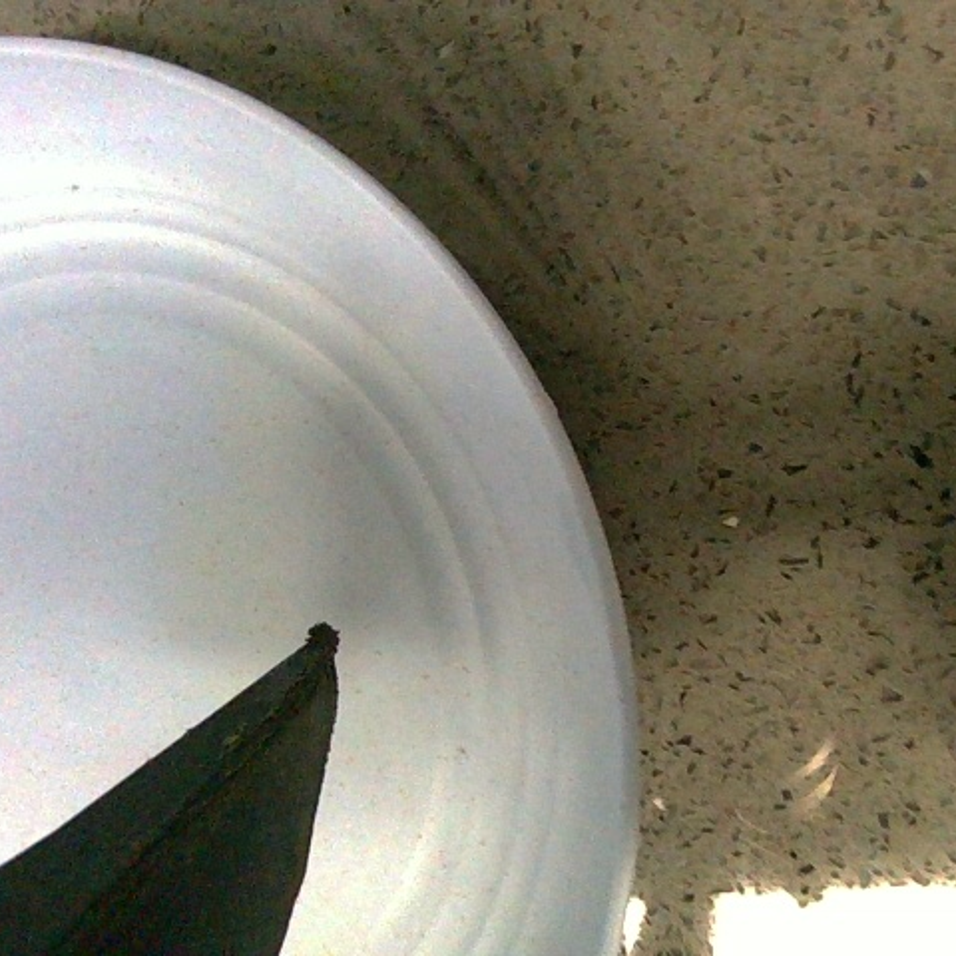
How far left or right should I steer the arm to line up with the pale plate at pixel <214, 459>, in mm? left: 71 mm
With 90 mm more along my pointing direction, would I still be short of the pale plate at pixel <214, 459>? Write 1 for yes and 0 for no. 0
